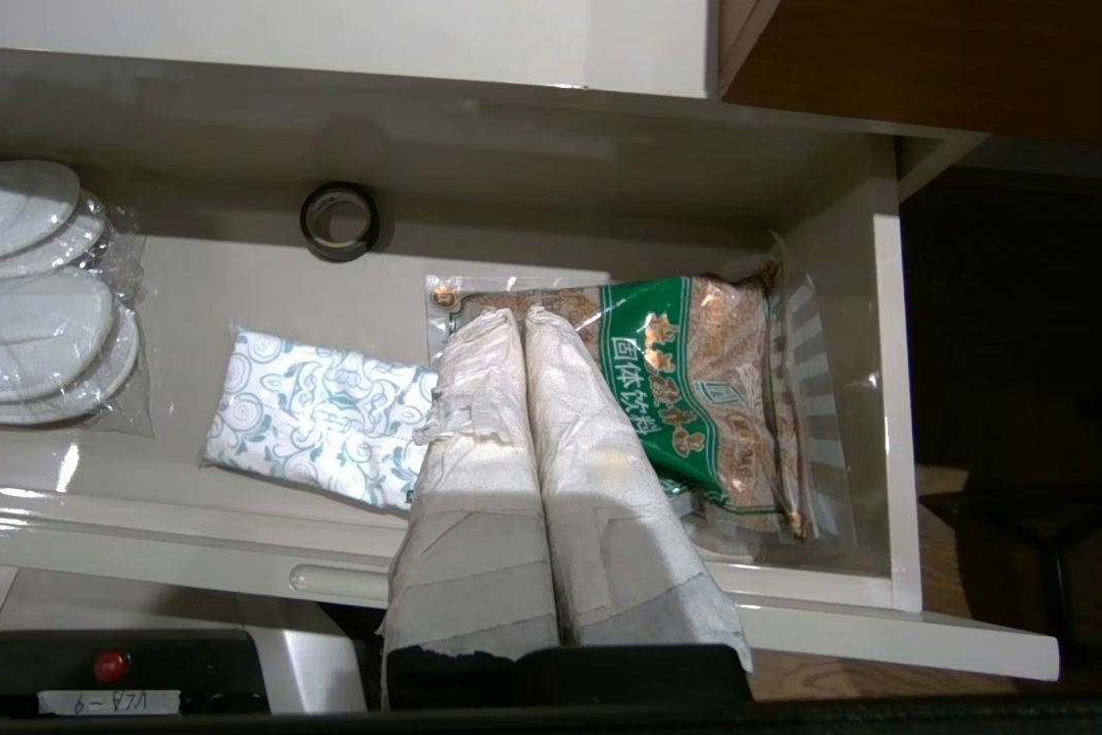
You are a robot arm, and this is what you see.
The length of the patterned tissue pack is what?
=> 14.8 cm
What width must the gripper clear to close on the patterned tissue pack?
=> 9.9 cm
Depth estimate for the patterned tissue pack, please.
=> 47.1 cm
